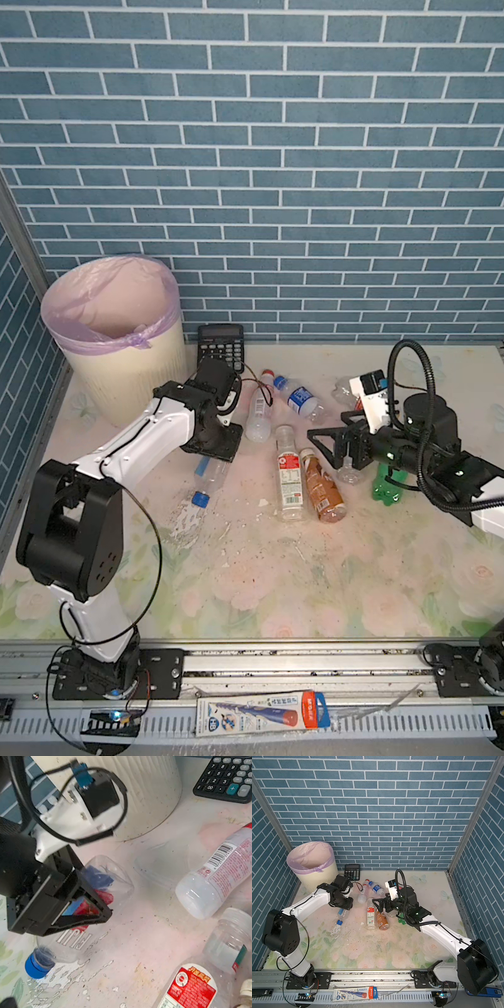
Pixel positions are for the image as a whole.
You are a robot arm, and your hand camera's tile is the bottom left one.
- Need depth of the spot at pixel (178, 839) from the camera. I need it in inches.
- Around 18.2 inches.
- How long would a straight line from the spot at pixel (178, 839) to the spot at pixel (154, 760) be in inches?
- Around 5.2 inches.
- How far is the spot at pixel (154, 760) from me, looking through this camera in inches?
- Around 17.0 inches.
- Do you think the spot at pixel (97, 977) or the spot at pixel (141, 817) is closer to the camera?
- The spot at pixel (97, 977).
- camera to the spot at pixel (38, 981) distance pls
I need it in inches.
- Around 17.2 inches.
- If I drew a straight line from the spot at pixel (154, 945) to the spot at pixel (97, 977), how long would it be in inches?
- Around 3.6 inches.
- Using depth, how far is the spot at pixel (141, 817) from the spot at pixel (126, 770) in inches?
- Around 3.7 inches.
